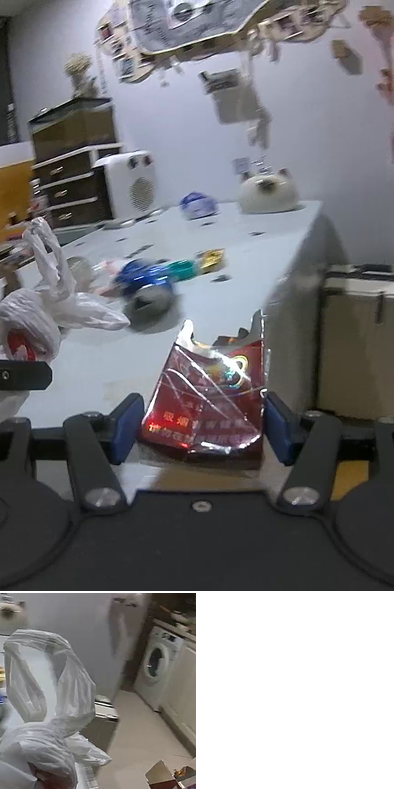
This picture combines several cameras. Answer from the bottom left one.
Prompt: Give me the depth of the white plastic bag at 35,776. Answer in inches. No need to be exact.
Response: It's about 5 in away.

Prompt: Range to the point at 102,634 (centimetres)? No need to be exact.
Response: Maybe 116 cm.

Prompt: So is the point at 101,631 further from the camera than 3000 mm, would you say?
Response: No.

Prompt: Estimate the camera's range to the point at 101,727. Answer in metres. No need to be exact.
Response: Maybe 1.06 m.

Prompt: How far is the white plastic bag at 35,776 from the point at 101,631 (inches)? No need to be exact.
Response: Somewhere around 42 in.

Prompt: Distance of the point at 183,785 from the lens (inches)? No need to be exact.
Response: I'd estimate 8 in.

